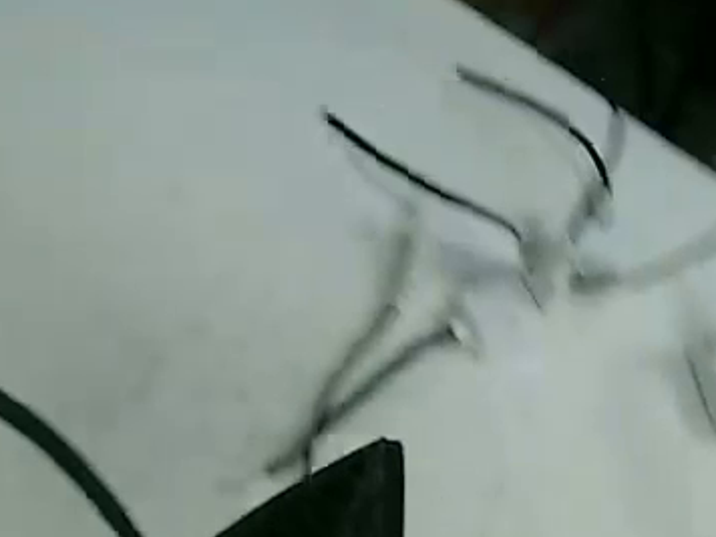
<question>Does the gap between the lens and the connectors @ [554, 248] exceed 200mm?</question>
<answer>yes</answer>
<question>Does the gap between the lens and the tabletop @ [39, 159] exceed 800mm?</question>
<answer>no</answer>
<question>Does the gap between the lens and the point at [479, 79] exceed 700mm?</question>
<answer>no</answer>
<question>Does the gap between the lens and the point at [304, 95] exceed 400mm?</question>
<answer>yes</answer>
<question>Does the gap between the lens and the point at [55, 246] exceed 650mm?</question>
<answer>no</answer>
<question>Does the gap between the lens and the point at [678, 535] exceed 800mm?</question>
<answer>no</answer>
